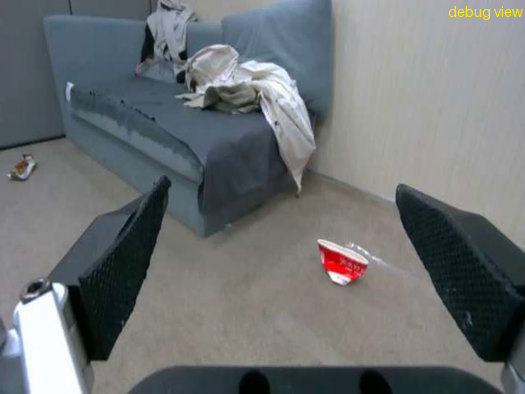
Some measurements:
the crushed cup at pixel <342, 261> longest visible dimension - 13 cm
